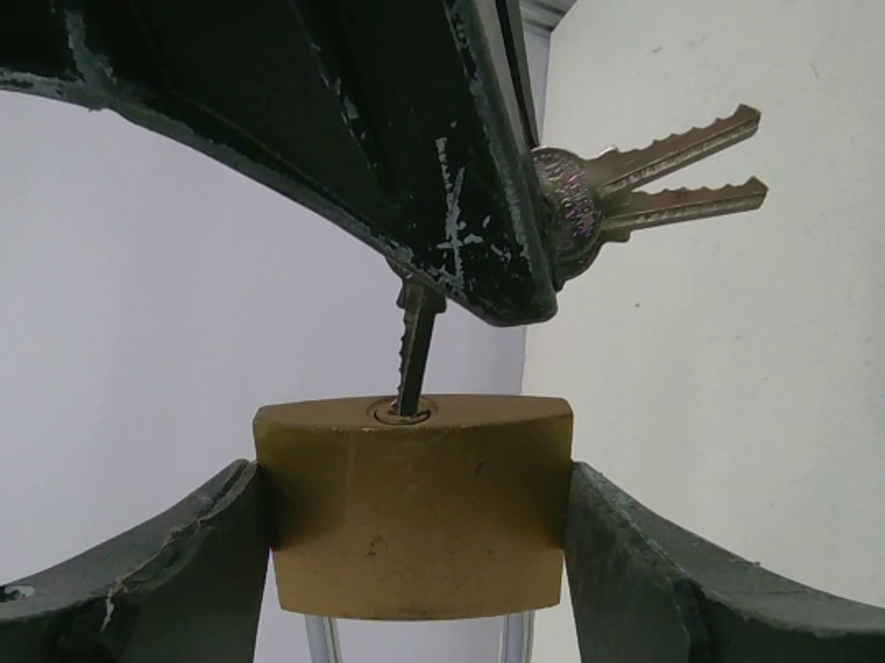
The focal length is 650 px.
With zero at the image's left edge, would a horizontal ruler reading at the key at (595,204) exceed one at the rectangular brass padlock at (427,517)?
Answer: yes
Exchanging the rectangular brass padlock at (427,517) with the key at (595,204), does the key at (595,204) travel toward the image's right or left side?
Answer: left
